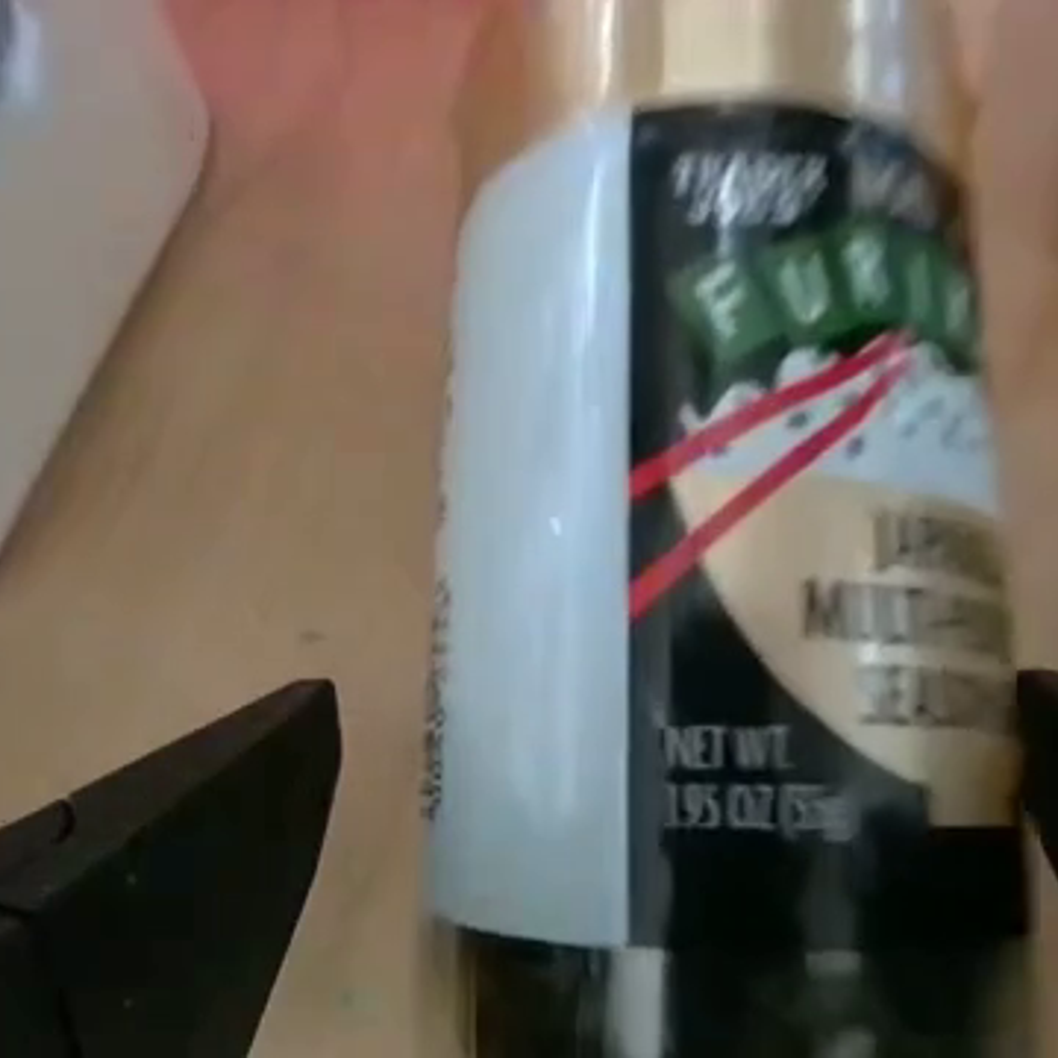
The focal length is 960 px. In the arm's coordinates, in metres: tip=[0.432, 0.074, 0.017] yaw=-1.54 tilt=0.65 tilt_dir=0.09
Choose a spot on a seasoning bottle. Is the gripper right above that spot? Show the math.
Seasoning bottle: at (724, 841)
Where the gripper would land: (665, 704)
Gap right in the image ~ 0.002 m
Gap up in the image ~ -0.014 m
Image right, in the arm's axes = (cos(yaw), sin(yaw)) = (cos(-1.54), sin(-1.54)) = (0.031, -1.000)
Image up, in the arm's axes = (-sin(yaw), cos(yaw)) = (1.000, 0.031)
Move = gap right * image right + gap up * image up = 0.002 * (0.031, -1.000) + (-0.014) * (1.000, 0.031) = (-0.014, -0.002) m
Target = tip + move = (0.432, 0.074) + (-0.014, -0.002) = (0.418, 0.072) m
Distance to move = sqrt((-0.014)**2 + (-0.002)**2) = 0.014 m
Lined up (within 0.02 m)? 0.014 < 0.02, so yes
